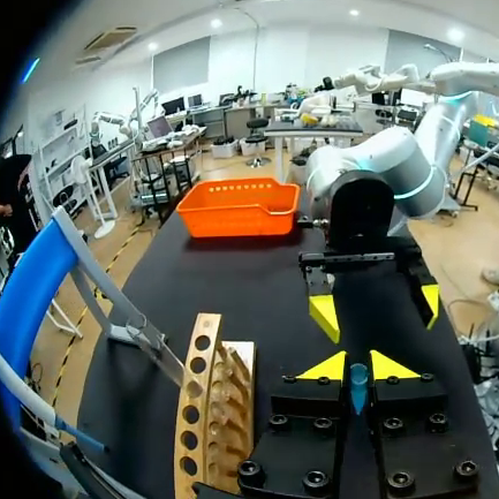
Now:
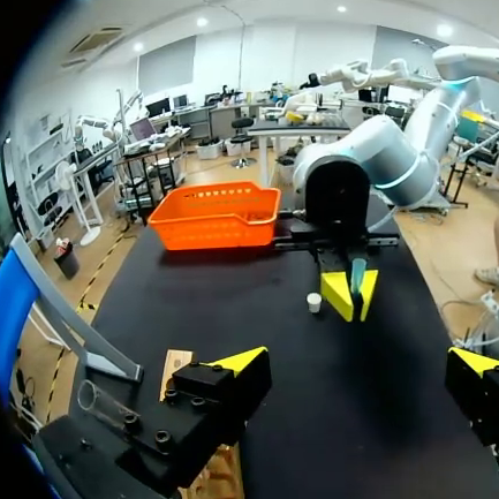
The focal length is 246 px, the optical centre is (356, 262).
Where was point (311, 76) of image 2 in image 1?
[326, 80]
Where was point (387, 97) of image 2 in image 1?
[400, 100]
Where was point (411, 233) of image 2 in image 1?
[421, 233]
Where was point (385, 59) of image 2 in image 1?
[397, 63]
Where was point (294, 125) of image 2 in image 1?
[309, 126]
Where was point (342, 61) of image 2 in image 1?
[355, 65]
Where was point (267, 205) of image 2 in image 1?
[287, 199]
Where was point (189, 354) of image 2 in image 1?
[218, 316]
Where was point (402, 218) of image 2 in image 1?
[413, 220]
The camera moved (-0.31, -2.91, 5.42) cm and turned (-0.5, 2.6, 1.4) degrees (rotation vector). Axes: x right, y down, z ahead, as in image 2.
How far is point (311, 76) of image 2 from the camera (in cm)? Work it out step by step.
Match in image 1: (326, 80)
Lens distortion: too large to triangulate
Depth by eye: about 137.7 cm
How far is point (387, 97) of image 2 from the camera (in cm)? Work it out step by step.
Match in image 1: (400, 100)
Lens distortion: too large to triangulate
Depth by eye: about 391.7 cm
